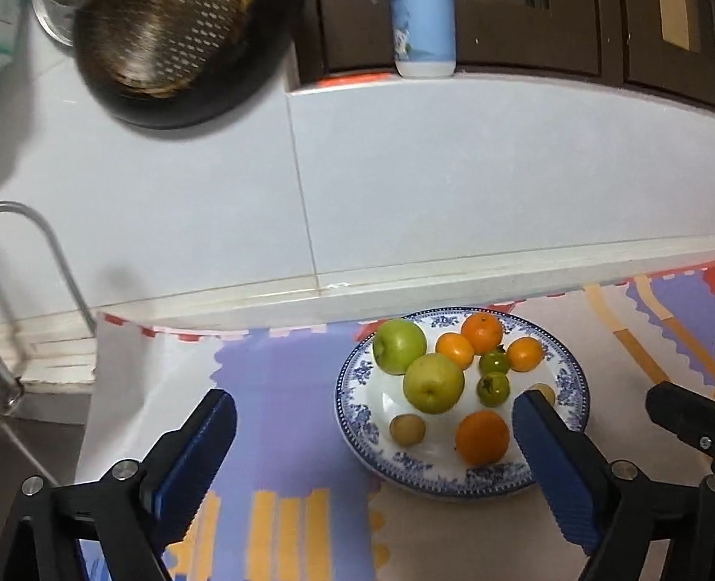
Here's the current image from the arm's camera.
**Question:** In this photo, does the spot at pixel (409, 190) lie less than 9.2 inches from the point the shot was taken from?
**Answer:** no

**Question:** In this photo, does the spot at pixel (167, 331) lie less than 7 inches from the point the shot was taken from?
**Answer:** no

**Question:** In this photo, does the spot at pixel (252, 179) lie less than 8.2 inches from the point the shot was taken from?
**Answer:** no

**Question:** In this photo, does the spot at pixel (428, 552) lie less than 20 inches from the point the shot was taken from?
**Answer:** yes

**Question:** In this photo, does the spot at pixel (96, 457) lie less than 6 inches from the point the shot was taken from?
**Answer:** no

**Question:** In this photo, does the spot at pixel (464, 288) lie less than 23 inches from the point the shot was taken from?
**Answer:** yes

